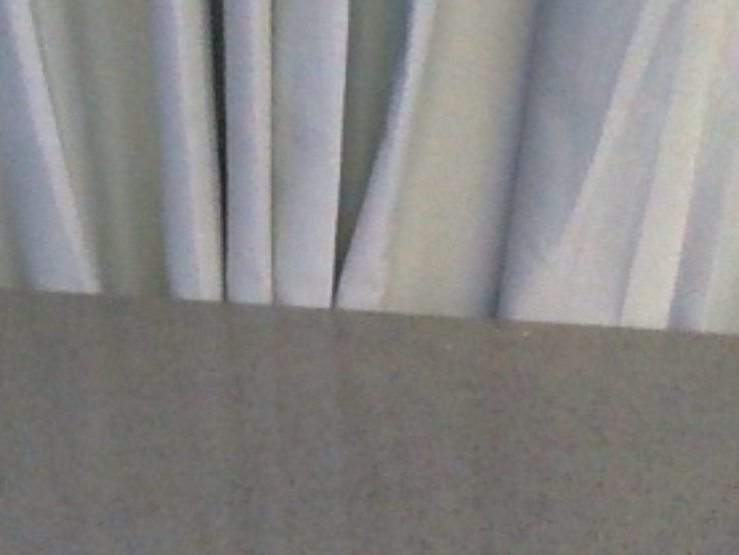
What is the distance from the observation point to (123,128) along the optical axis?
26.00 inches

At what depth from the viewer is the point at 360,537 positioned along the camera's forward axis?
0.47 metres

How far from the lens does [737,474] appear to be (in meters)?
0.52

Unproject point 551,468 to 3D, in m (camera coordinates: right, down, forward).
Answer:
(0.089, 0.095, 0.521)

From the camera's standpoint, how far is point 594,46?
0.57 metres

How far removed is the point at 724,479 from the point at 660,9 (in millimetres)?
230

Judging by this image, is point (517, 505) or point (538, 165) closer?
point (517, 505)

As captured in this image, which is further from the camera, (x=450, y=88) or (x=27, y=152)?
(x=27, y=152)

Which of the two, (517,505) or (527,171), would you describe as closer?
(517,505)

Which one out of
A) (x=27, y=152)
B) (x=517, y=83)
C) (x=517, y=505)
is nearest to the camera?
(x=517, y=505)

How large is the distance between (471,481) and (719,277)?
0.731 ft

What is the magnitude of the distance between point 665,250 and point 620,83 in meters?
0.11

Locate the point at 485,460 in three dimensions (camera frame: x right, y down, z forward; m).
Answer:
(0.057, 0.092, 0.526)

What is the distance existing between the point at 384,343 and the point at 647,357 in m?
0.15

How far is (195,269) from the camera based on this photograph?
67.2 centimetres

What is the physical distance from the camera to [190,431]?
550 millimetres

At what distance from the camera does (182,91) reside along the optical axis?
0.61 metres

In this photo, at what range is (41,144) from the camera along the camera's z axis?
65.6cm

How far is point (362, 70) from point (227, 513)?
10.32 inches

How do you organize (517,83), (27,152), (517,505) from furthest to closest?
(27,152) > (517,83) > (517,505)

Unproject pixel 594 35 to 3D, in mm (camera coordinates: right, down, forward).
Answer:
(112, -120, 564)

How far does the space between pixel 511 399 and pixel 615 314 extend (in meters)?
0.10

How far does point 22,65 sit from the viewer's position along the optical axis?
63.4 centimetres
